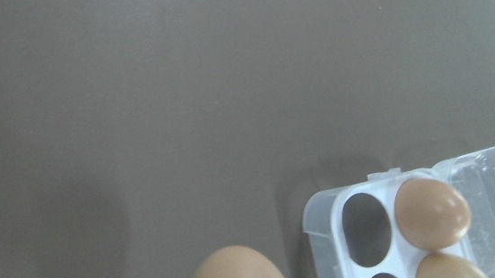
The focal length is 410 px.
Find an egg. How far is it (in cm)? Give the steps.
Pixel: (433, 211)
Opposite edges: (433, 179), (433, 250)
Size in the image = 250 − 179 = 71 px
Physical size ≈ 4.3 cm
Depth = focal length × physical size / size in the image = 410 × 4.3 / 71 = 24.8 cm
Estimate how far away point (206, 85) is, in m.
0.269
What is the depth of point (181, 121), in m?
0.255
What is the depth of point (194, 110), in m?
0.261
